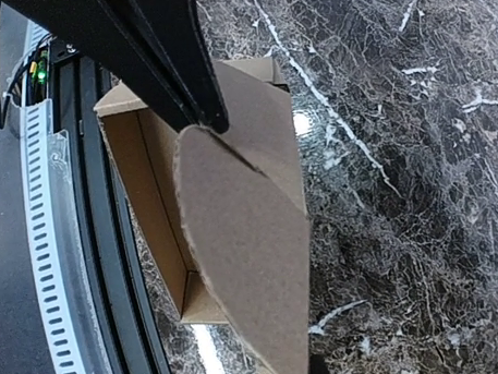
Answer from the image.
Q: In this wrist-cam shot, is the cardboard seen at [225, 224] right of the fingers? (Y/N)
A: N
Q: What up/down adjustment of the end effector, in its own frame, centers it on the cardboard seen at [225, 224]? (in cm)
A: up 5.2
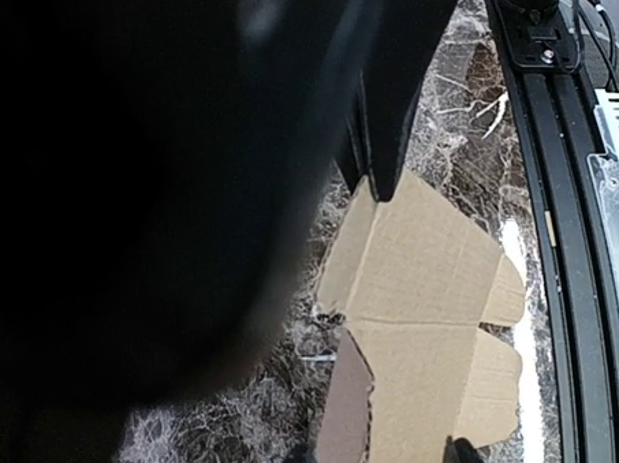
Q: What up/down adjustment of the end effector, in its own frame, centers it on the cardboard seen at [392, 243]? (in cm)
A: up 1.8
